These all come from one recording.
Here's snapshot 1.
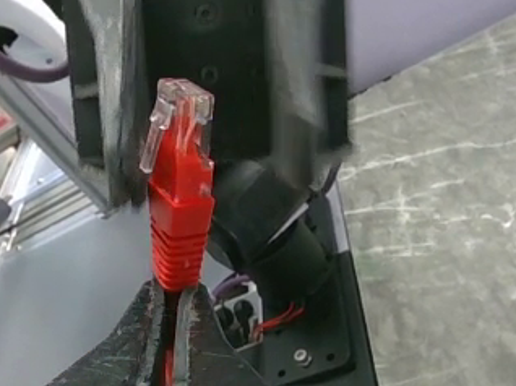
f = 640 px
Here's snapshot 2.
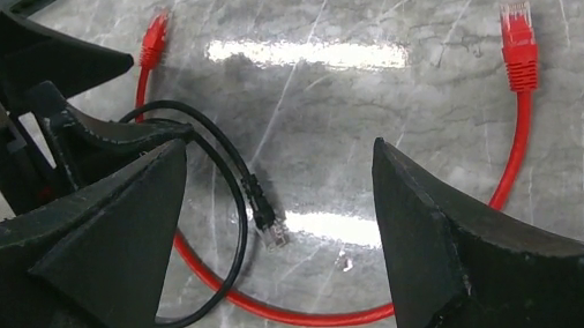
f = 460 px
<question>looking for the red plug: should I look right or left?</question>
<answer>right</answer>
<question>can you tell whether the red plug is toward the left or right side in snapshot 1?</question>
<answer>left</answer>
